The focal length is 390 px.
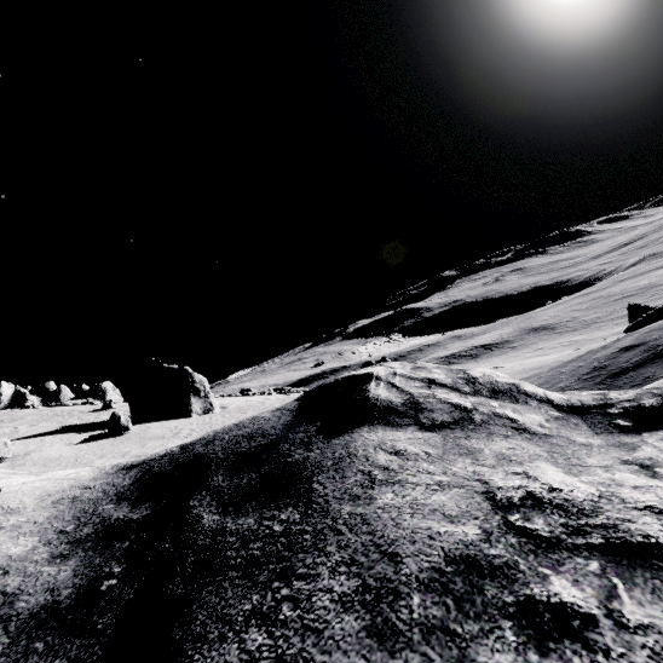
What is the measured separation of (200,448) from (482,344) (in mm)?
68053

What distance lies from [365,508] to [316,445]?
4.42 feet

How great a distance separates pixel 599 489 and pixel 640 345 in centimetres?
657

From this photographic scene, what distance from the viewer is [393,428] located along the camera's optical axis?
464 centimetres

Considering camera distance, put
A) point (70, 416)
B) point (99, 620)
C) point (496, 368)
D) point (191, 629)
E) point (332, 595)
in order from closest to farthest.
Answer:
point (332, 595), point (191, 629), point (99, 620), point (70, 416), point (496, 368)

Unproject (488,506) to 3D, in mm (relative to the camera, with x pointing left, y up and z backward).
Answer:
(-1327, -1479, -3216)

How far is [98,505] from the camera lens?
5280mm

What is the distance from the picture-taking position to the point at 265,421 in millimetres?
5953

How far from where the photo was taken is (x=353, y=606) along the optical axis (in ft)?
8.33

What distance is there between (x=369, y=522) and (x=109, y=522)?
137 inches

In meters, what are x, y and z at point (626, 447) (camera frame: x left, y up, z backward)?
(-3.35, -1.32, -4.26)

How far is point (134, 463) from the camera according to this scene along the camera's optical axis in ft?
21.2

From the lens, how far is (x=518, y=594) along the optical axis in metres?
2.45

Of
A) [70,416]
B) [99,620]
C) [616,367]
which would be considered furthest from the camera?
[70,416]

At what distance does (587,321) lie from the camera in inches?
2183

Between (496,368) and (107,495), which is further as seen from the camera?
(496,368)

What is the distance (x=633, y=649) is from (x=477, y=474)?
66.5 inches

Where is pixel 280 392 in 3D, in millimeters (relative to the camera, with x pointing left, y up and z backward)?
(3995, -4914, -30973)

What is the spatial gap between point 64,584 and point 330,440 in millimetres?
2945

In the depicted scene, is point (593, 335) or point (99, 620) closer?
point (99, 620)

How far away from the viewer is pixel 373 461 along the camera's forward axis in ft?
13.2

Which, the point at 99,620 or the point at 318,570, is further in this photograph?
the point at 99,620

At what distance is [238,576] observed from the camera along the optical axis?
313cm
